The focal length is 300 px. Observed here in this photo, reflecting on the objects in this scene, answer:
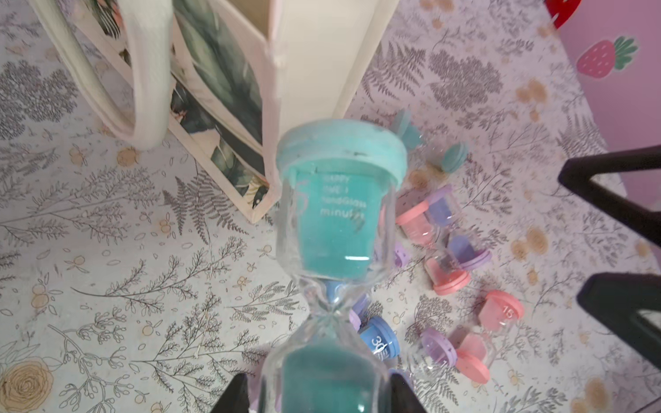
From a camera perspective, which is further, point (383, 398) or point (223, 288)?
point (223, 288)

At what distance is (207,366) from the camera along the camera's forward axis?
27.6 centimetres

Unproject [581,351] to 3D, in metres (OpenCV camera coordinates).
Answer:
(0.342, 0.185, 0.408)

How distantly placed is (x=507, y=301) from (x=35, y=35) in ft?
1.951

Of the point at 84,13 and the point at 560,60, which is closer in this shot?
the point at 84,13

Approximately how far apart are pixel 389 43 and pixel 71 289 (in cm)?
48.6

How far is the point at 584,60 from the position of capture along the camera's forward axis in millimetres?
609

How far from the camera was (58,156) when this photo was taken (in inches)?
11.35

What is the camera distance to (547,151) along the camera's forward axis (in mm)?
496

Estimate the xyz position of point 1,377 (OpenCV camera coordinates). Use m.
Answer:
(-0.274, 0.133, 0.231)

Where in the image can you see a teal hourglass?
(336,217)

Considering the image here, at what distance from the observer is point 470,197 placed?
1.392ft

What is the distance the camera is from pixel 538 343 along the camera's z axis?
1.287 ft

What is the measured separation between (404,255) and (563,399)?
28.1 cm

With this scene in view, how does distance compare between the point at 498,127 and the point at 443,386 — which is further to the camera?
the point at 498,127

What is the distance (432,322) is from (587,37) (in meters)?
0.626

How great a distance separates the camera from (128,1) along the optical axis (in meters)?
0.106

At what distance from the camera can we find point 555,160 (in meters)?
0.495

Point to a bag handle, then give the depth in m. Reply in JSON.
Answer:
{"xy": [146, 57], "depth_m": 0.125}
